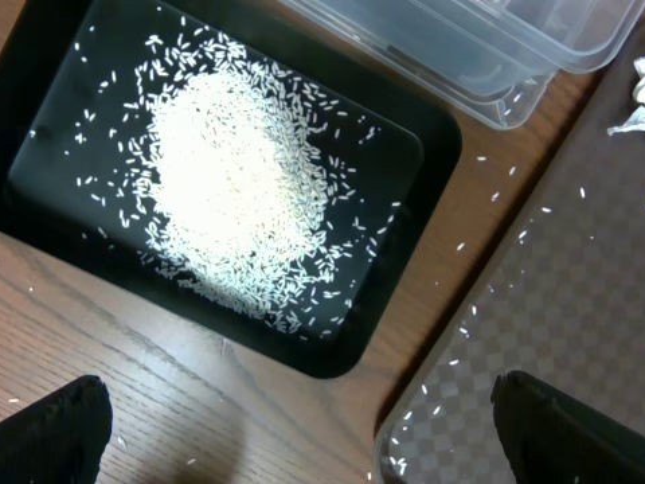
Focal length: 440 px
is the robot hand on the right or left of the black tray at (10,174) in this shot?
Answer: right
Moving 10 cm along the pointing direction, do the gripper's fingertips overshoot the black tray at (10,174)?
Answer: No.
